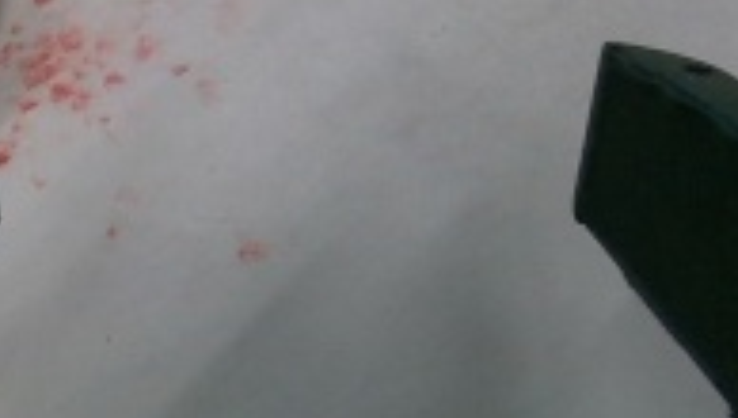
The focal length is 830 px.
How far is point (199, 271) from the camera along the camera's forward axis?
128mm

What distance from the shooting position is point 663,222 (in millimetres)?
89

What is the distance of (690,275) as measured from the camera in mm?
86

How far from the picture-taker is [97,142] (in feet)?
0.456

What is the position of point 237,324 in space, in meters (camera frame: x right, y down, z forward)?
(-0.020, 0.017, 0.124)

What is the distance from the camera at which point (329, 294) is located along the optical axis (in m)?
0.124

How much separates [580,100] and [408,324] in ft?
0.145

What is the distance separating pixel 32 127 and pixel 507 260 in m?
0.085

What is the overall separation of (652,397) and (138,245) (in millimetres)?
77

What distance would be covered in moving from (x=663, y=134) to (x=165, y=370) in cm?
7.6

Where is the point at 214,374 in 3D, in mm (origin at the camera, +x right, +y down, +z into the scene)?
(-23, 24, 121)

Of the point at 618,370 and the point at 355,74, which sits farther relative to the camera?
the point at 355,74

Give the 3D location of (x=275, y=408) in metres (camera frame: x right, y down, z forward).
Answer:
(-0.014, 0.028, 0.118)

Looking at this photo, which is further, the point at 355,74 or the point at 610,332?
the point at 355,74

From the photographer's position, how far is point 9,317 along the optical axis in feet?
0.419

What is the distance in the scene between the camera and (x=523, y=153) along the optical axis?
0.130 m

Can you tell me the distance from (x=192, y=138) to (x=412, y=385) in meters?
0.054

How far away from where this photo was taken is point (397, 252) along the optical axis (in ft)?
0.412

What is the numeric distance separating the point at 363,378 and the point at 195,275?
30 mm

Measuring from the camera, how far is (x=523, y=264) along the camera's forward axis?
0.123 meters

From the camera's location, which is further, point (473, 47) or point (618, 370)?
point (473, 47)
